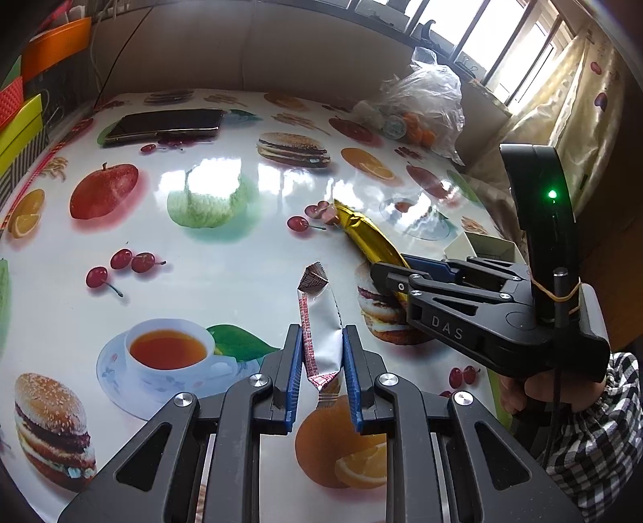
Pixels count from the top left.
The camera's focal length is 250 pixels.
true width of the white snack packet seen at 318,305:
0.019 metres
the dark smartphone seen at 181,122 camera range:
0.237 metres
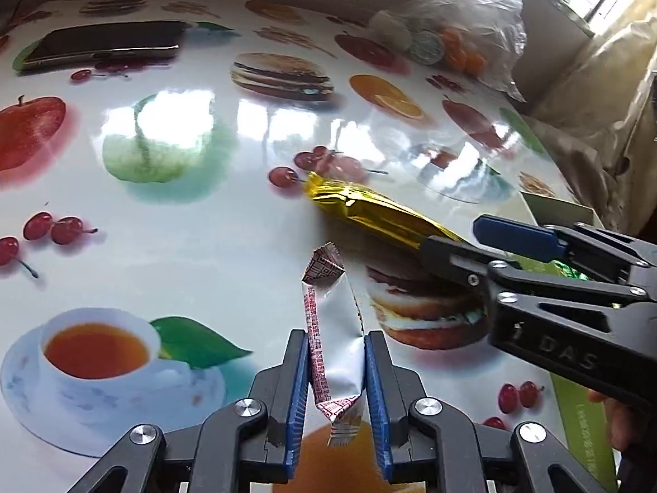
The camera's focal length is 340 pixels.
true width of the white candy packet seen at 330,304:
0.018 metres
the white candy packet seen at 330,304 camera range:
0.121 metres
